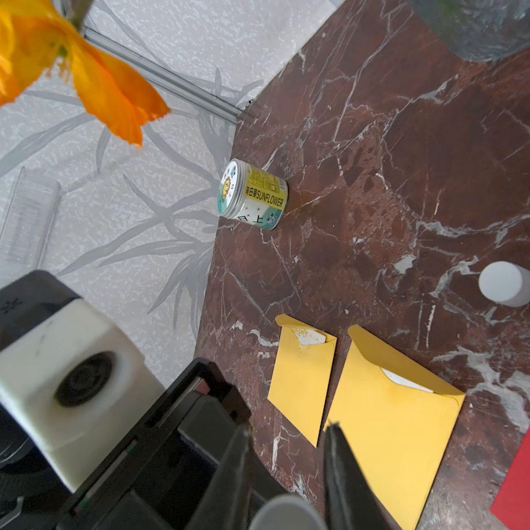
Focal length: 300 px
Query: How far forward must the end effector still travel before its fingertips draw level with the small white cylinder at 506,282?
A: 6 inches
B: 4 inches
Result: B
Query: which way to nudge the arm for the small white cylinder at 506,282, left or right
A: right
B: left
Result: A
